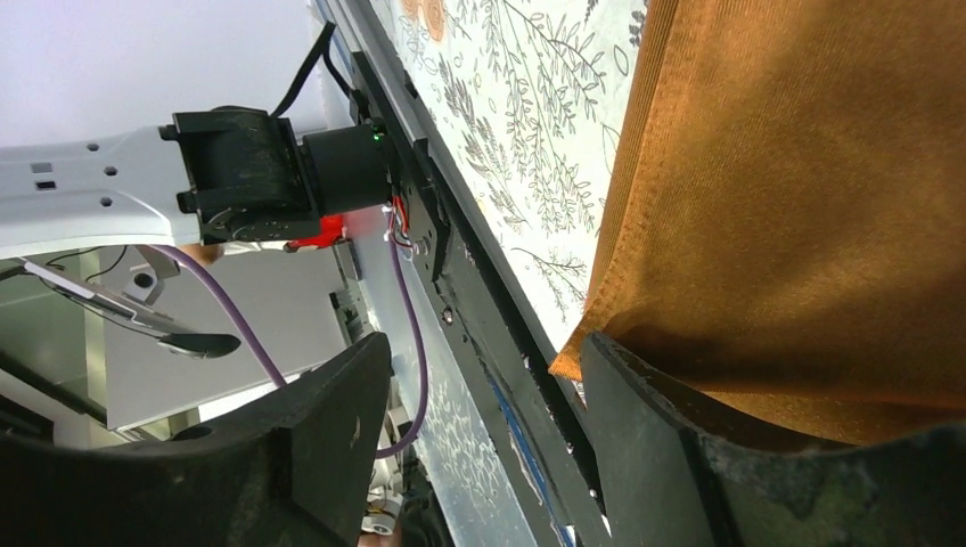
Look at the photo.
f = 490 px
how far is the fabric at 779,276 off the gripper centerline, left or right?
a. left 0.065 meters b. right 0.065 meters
b.
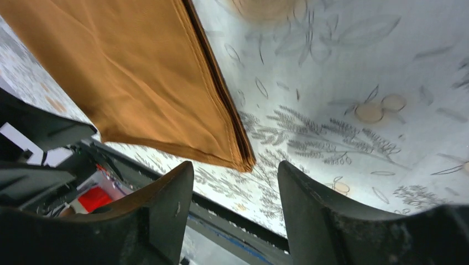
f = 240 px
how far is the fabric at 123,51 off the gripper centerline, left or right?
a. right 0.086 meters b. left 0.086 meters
b.
